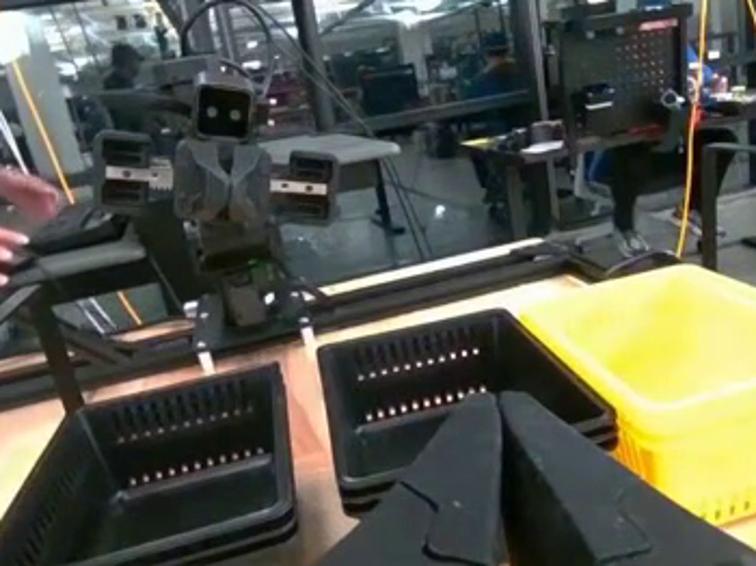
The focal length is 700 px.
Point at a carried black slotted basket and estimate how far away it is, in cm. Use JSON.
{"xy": [158, 487], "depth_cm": 38.2}
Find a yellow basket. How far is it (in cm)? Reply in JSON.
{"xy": [716, 430], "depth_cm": 27.3}
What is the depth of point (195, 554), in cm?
25.0
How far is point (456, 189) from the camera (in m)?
4.322
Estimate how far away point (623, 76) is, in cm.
254.4
